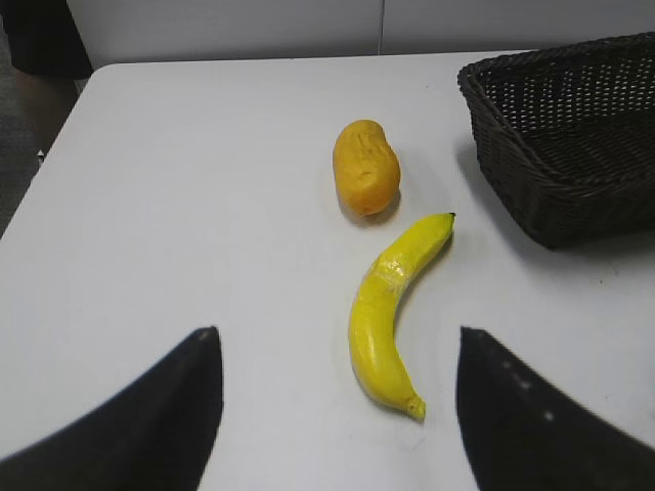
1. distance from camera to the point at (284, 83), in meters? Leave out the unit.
0.650
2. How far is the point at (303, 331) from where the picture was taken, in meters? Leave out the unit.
0.399
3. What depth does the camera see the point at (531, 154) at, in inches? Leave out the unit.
15.2
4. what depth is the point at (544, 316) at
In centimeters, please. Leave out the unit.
39.9
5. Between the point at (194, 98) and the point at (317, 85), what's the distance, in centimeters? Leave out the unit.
15.6
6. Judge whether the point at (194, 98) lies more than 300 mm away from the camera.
Yes.
